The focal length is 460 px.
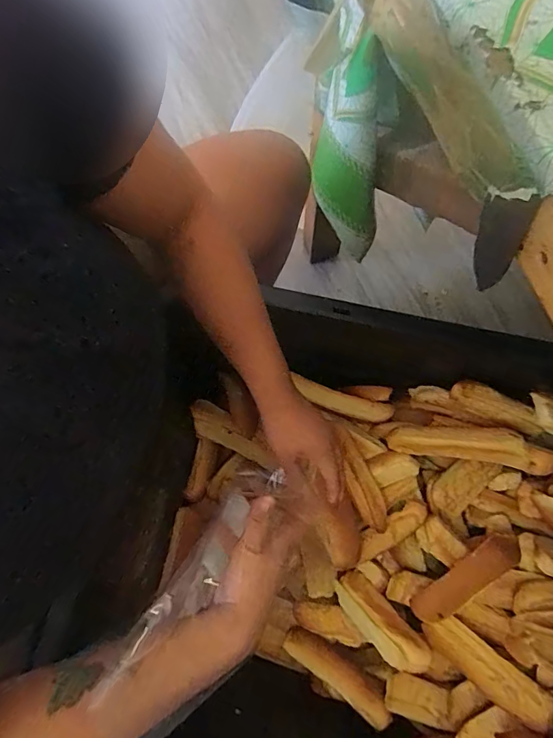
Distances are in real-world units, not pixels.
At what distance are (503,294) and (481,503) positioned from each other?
42.9 centimetres

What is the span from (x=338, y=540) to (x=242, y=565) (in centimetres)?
23.7

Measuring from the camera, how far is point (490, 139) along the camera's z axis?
0.27 metres

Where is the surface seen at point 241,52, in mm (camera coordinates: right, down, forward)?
(-78, -698, 1009)

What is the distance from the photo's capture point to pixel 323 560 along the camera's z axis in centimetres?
61.1

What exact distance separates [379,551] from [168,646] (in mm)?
321

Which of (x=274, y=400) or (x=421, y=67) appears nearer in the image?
(x=421, y=67)

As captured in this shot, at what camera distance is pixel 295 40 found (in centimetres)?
94.2

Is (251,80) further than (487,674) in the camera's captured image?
Yes

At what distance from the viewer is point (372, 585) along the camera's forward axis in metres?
0.57

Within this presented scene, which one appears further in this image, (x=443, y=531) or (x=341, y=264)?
(x=341, y=264)

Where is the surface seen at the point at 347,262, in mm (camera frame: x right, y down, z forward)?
(138, -207, 888)

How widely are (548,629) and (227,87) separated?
111.4 centimetres

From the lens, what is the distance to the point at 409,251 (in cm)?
87.1

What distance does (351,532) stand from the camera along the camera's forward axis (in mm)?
596

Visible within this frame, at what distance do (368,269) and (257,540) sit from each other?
2.097 feet

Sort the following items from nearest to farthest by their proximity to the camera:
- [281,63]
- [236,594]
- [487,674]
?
[236,594], [487,674], [281,63]

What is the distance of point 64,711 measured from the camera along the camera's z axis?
0.30 m

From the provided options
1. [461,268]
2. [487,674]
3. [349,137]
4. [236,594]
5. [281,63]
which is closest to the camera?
[236,594]

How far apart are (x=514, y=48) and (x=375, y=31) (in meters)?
0.12

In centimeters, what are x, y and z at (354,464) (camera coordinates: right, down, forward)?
(9.9, 12.1, 58.0)

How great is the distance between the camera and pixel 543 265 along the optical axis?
0.27 m

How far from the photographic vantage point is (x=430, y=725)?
0.51m
